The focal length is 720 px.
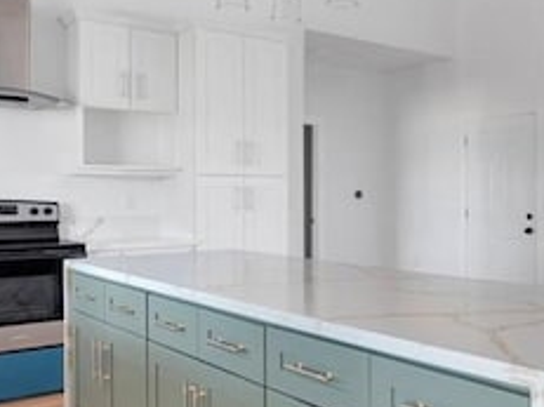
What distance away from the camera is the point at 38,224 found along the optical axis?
198 inches

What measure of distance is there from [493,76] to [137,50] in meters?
3.55

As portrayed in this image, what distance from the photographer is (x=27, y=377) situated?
4502mm

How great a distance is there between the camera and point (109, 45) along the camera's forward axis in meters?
5.09

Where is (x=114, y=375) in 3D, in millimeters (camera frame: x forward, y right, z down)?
(3097, -615, 700)

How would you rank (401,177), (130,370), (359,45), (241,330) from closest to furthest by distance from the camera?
1. (241,330)
2. (130,370)
3. (359,45)
4. (401,177)

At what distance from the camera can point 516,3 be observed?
21.8 ft

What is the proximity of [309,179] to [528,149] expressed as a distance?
2.34 meters

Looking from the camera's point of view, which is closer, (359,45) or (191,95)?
(191,95)

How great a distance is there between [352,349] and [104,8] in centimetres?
423

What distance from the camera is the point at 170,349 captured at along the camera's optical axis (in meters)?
2.62

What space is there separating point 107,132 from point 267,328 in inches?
146

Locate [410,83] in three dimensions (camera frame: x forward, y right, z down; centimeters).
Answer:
(793, 157, -134)

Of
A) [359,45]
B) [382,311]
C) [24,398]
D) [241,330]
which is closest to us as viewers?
[382,311]

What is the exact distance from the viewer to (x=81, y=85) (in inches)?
197

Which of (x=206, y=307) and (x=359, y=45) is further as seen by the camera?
(x=359, y=45)

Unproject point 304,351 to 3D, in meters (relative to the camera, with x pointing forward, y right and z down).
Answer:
(1.88, 0.09, 0.38)

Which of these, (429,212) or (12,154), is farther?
(429,212)

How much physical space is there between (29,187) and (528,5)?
4.57 m

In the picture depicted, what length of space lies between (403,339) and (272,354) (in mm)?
595

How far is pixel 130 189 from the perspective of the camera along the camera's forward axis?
5.40 metres

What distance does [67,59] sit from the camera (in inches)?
207

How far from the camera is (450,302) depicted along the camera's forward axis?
1966mm
